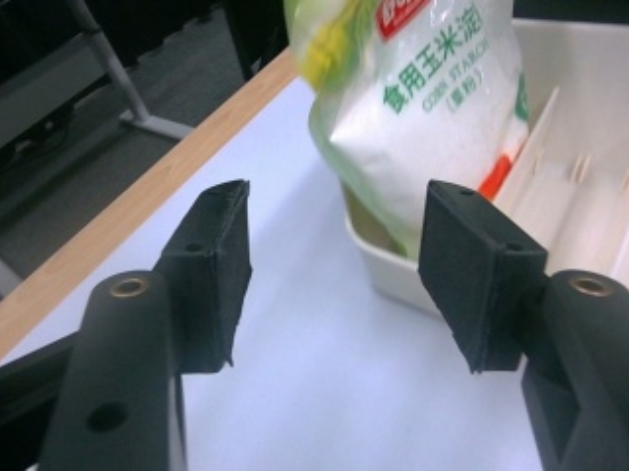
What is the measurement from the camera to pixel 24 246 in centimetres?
137.0

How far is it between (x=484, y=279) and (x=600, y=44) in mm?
197

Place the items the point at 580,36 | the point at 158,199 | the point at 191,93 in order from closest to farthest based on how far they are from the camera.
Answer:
the point at 580,36 < the point at 158,199 < the point at 191,93

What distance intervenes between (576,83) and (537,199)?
6.6 cm

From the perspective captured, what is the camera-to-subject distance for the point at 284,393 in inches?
8.53

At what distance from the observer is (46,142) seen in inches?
70.54

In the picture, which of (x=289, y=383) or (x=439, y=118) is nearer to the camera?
(x=439, y=118)

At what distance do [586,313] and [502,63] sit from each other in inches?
6.68

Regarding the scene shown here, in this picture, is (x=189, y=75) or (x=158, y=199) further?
(x=189, y=75)

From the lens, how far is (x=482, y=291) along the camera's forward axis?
8.3 centimetres

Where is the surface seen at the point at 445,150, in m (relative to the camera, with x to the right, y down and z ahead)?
(0.056, -0.037, 0.183)

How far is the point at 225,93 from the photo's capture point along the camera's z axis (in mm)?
1773

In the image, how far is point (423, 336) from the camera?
22.2cm

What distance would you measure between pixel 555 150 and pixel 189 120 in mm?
1617

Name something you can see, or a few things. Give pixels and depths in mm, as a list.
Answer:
- pouch (421, 108): 175 mm

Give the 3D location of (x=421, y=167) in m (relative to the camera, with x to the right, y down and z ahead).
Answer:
(0.044, -0.028, 0.178)

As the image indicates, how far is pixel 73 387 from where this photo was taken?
55 mm

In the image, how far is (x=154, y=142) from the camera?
162.5 centimetres
